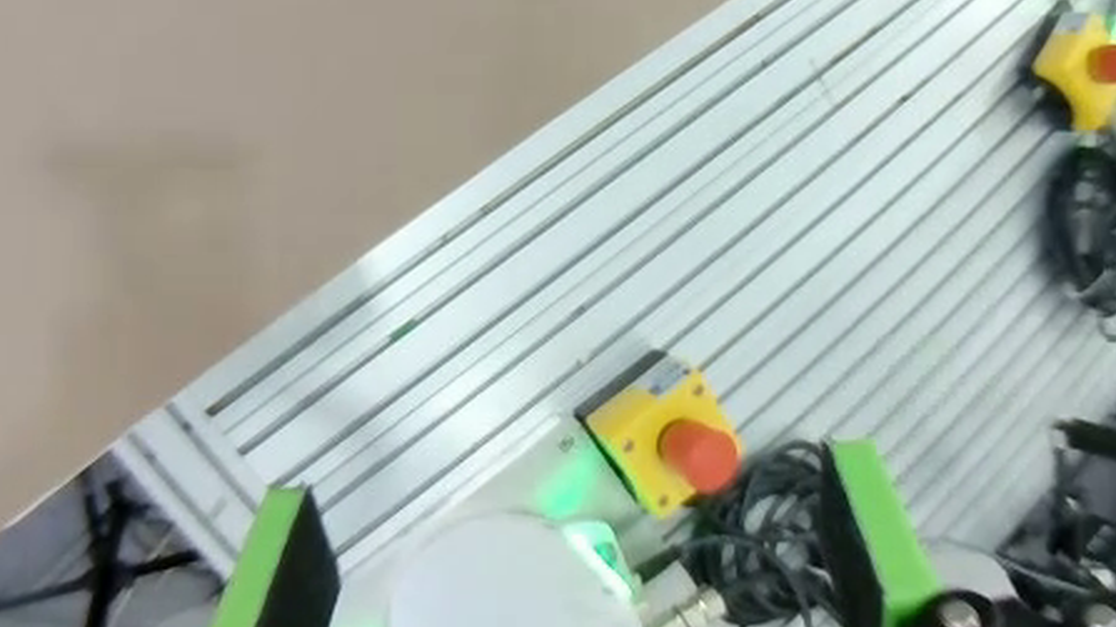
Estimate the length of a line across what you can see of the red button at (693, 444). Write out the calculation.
Physical size ≈ 5.2 cm
Opposite edges: (669, 423), (732, 480)
Apparent size = √((732 - 669)² + (480 - 423)²) = 85 px
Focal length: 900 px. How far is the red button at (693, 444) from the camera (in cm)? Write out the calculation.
Depth = focal length · physical size / apparent size = 900 · 5.2 / 85 = 55.1 cm
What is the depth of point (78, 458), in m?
0.350
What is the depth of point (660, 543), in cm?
61.9
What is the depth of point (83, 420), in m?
0.349
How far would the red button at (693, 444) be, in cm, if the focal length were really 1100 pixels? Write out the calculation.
Depth = focal length · physical size / apparent size = 1100 · 5.2 / 85 = 67.3 cm
